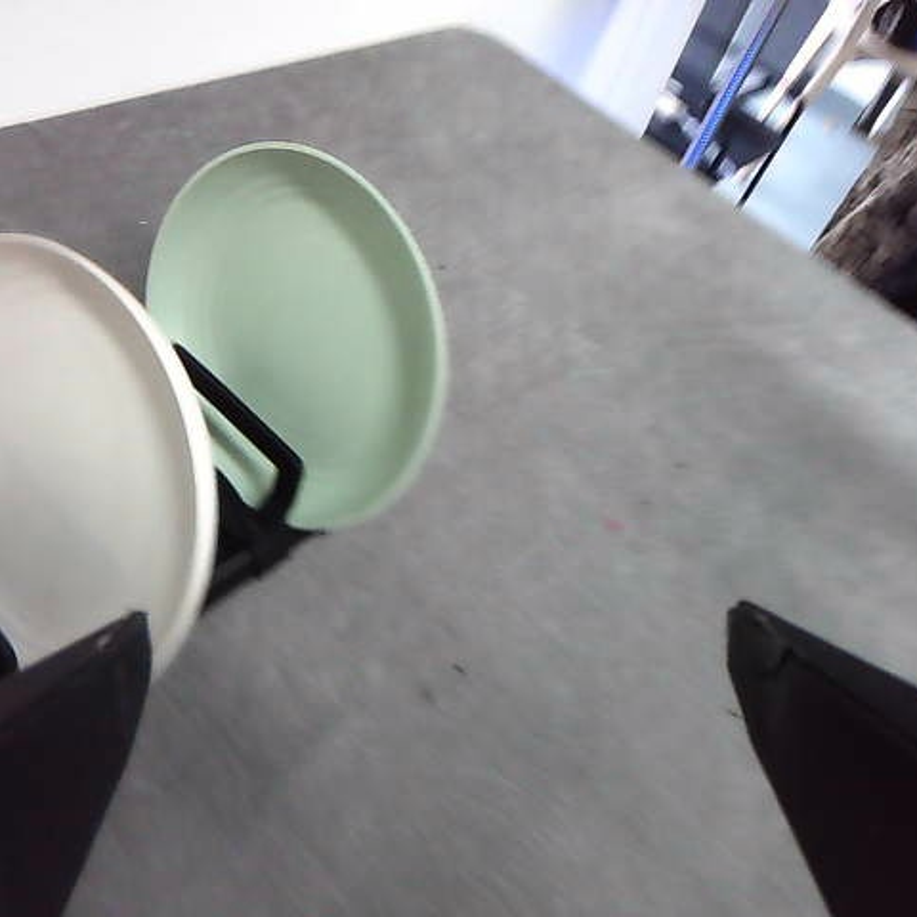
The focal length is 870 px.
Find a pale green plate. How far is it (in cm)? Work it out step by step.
Location: (287, 276)
Opposite edges: (208, 164), (413, 473)
Span in the image = √((413 - 208)² + (473 - 164)²) = 371 px
Actual span ≈ 19.8 cm
Distance from the camera = focal length × actual span / span in the image = 870 × 19.8 / 371 = 46.4 cm
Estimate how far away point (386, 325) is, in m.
0.44
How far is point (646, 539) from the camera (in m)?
0.58
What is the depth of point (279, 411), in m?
0.50
